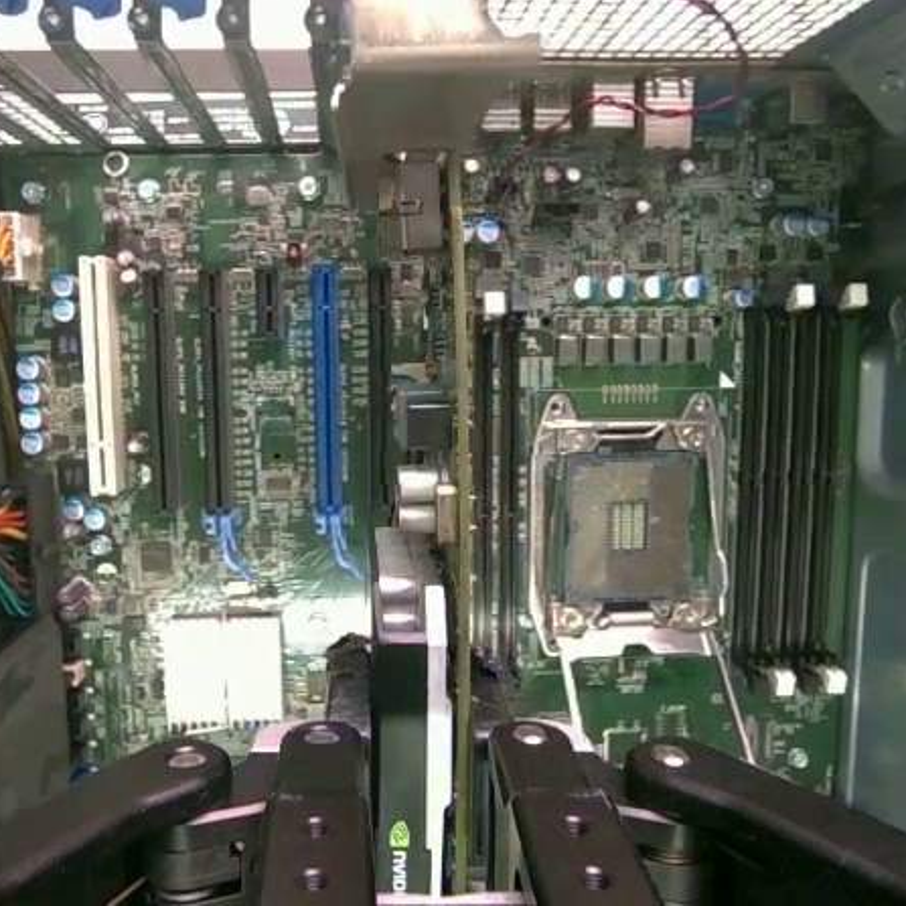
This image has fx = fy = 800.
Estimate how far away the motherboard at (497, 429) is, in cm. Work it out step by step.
Real size ≈ 31.5 cm
Edge pixels: (23, 412), (849, 442)
Apparent size = √((849 - 23)² + (442 - 412)²) = 827 px
Depth = focal length · real size / apparent size = 800 · 31.5 / 827 = 30.5 cm
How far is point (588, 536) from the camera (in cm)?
30.8
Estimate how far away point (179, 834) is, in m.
0.091
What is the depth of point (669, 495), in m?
0.308
